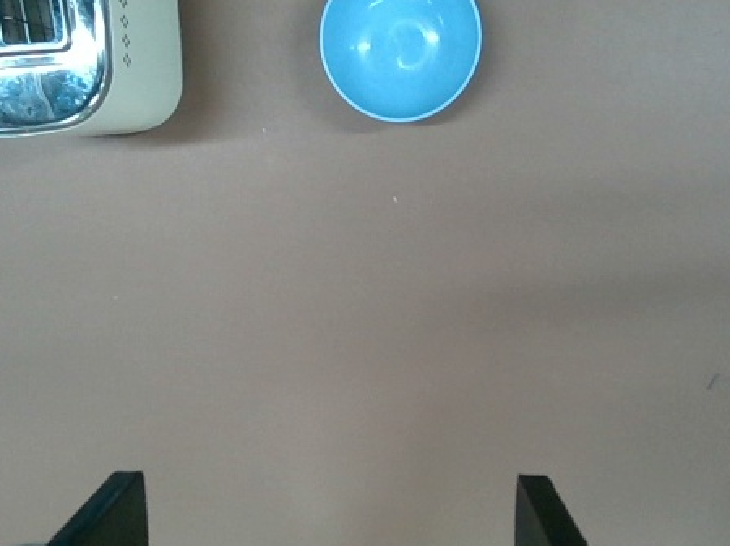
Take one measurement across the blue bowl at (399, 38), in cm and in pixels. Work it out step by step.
Real size ≈ 13.6 cm
Edge pixels: (320, 37), (480, 37)
Size in pixels = 480 - 320 = 160 px
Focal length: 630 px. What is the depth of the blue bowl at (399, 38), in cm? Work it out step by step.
Depth = focal length × real size / size in pixels = 630 × 13.6 / 160 = 53.5 cm
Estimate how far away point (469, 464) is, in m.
0.656
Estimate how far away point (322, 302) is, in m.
0.623
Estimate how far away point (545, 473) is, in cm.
65.5
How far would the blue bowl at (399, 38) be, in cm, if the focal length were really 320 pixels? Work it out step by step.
Depth = focal length × real size / size in pixels = 320 × 13.6 / 160 = 27.2 cm
